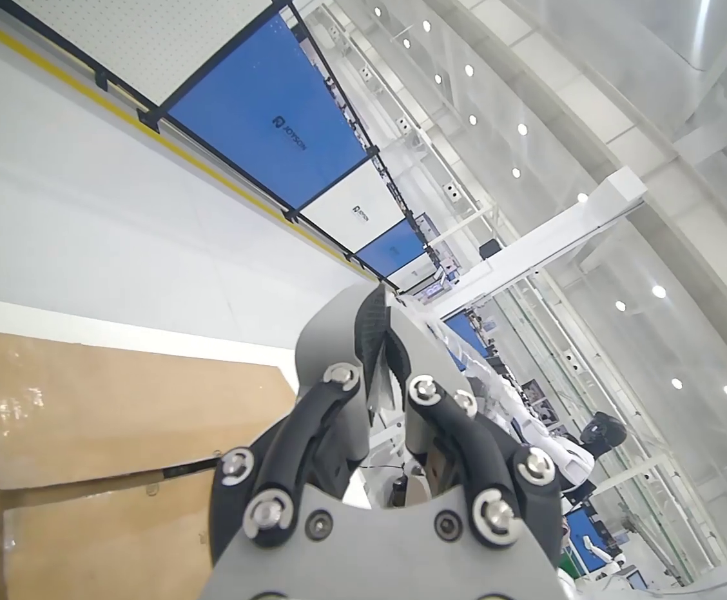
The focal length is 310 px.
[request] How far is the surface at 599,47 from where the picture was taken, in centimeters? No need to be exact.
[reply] 621 centimeters
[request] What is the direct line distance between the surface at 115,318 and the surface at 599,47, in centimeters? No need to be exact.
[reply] 987 centimeters
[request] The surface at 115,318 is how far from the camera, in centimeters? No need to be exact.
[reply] 110 centimeters
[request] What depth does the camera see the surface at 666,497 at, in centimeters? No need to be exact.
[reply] 638 centimeters
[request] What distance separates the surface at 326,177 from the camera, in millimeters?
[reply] 2986 millimeters
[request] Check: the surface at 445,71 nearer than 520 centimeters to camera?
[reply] no
